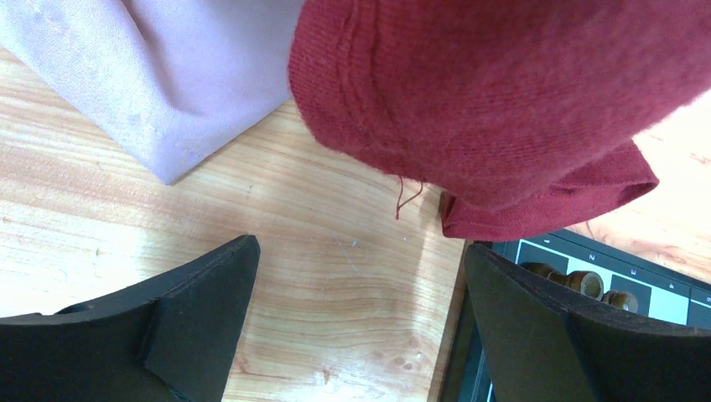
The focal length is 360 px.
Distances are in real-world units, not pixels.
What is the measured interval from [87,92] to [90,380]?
0.10 meters

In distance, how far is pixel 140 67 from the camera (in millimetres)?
121

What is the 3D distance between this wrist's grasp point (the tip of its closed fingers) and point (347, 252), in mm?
18

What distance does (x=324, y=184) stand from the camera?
165 millimetres

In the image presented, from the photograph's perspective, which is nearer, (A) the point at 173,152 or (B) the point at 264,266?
(A) the point at 173,152

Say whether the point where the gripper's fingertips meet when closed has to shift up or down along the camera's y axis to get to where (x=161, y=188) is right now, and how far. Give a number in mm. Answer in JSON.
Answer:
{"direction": "up", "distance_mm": 25}

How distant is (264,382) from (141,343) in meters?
0.09

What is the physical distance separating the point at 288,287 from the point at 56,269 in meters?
0.09

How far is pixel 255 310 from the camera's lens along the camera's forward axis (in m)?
0.15

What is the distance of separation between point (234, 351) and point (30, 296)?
0.08 m

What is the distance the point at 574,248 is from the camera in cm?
18.7

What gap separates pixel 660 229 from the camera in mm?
231

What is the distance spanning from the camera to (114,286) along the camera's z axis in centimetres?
13.6

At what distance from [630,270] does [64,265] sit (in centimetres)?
26.7

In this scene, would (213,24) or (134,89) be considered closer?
(134,89)

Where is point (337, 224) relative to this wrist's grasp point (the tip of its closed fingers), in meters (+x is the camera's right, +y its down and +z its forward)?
(-0.010, -0.010, 0.016)

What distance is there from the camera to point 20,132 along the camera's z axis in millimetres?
130

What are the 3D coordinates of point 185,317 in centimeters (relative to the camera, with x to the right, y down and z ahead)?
(-4.4, 2.8, 9.1)

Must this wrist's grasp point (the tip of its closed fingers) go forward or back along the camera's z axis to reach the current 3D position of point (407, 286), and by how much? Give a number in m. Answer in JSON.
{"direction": "forward", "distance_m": 0.024}

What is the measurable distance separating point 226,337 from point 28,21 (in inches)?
4.64

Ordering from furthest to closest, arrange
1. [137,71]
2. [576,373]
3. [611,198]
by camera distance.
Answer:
[611,198], [137,71], [576,373]

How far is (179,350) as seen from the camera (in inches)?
3.43

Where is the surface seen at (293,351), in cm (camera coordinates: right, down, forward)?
(-2.9, 6.3, 15.5)

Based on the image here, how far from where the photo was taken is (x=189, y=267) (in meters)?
0.10

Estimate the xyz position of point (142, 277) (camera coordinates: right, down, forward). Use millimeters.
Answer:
(-85, 28, 139)

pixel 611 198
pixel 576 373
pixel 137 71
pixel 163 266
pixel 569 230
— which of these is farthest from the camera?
pixel 569 230
